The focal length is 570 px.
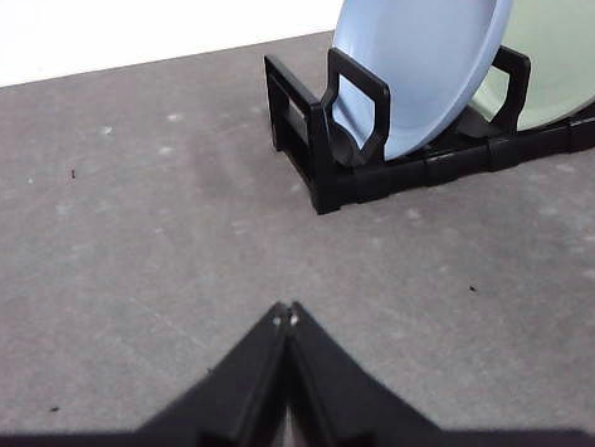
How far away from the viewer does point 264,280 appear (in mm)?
334

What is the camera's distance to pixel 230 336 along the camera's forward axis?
29.8cm

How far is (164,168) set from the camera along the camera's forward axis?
46.2cm

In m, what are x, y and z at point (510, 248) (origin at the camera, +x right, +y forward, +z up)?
(0.125, 0.339, -0.015)

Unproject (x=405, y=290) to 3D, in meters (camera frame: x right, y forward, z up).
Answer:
(0.060, 0.317, -0.037)

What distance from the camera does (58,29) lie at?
66.6 centimetres

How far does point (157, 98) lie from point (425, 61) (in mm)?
305

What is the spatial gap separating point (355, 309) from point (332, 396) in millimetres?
222

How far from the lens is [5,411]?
0.27m

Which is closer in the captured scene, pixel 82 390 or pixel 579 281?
pixel 82 390

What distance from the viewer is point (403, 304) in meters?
0.31

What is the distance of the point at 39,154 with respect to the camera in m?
0.50

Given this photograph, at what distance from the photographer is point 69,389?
0.912ft

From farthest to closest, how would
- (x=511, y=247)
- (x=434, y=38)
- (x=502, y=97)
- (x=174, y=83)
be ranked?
(x=174, y=83) > (x=502, y=97) > (x=434, y=38) > (x=511, y=247)

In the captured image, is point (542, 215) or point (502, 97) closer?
point (542, 215)

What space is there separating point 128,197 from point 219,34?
373 millimetres

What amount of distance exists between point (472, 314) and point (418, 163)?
0.13 metres

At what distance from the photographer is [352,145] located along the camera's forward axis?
411 mm

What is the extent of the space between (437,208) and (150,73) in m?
0.42

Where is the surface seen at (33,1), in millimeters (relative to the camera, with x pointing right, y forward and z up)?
(-302, 643, 253)

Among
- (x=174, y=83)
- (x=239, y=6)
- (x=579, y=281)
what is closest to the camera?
(x=579, y=281)

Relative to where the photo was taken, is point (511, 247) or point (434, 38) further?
point (434, 38)

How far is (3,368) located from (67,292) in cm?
5.8
